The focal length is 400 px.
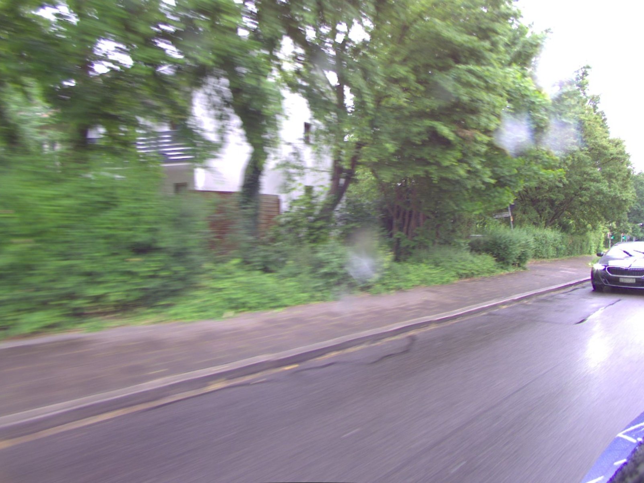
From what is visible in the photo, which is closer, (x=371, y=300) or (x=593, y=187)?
(x=371, y=300)

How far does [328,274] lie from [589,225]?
38.8m

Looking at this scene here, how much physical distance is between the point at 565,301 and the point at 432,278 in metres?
3.23

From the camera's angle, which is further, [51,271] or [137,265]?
[137,265]

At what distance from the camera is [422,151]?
897 centimetres

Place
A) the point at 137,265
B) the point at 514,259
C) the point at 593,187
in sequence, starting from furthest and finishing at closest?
the point at 593,187
the point at 514,259
the point at 137,265

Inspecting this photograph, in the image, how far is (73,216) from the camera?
5.03m

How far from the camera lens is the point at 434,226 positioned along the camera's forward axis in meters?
15.9

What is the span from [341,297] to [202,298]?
121 inches

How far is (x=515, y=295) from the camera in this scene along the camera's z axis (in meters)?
10.2

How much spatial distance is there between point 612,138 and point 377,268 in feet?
96.2

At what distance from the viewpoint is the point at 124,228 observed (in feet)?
17.8

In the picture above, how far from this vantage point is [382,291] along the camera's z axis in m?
9.18

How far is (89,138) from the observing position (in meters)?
7.47

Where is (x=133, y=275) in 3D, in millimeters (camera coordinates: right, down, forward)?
(-2690, 469, 5631)

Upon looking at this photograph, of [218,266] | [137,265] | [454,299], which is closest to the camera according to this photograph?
[137,265]

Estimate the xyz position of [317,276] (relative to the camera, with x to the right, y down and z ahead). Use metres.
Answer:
(-0.11, 0.73, 8.75)

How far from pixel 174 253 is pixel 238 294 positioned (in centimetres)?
126

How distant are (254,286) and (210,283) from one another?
792mm

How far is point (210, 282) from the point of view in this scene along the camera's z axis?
676 cm

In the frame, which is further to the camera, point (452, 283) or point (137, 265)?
point (452, 283)

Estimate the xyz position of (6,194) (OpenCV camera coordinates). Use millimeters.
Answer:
(-3675, -531, 4534)

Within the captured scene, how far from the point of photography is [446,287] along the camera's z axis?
35.6 feet
